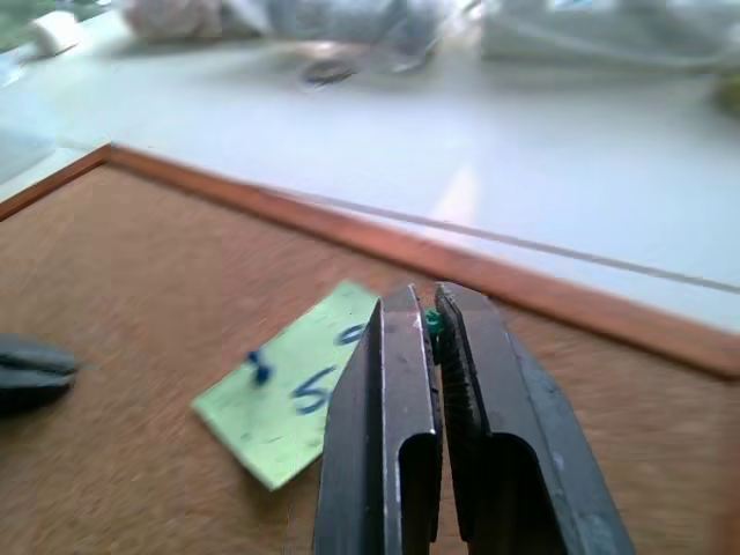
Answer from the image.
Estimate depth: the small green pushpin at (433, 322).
8.6 cm, roughly.

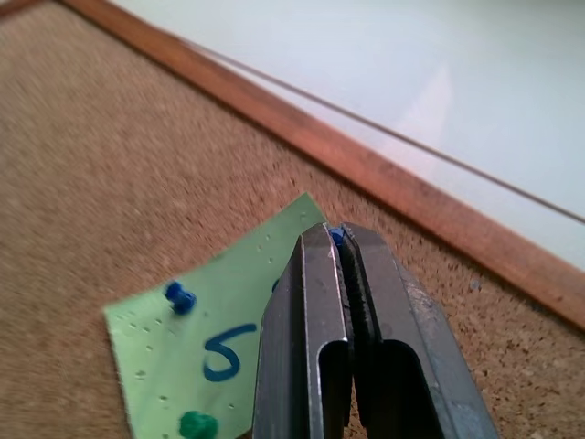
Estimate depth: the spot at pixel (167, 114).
16.5 cm, roughly.

